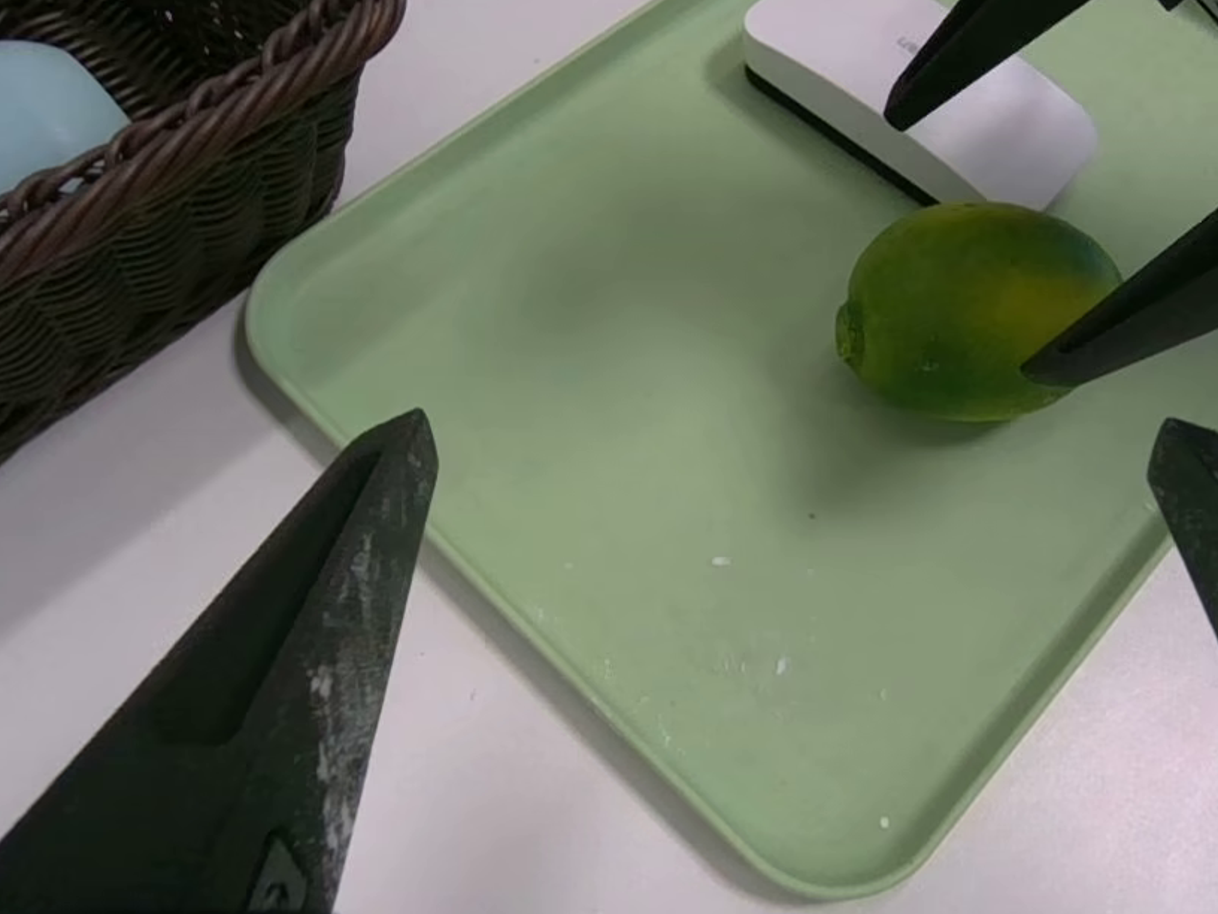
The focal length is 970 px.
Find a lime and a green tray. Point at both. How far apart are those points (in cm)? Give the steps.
Lime: pixel (979, 277), depth: about 26.2 cm
Green tray: pixel (814, 575), depth: about 29.0 cm
Gap across the image: about 9.4 cm
Depth gap = 29.0 - 26.2 = 2.8 cm
Distance = sqrt(gap across the image^2 + depth gap^2) = sqrt(9.4^2 + 2.8^2) = 9.8 cm
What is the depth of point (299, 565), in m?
0.092
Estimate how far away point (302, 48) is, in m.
0.236
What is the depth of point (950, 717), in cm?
27.5
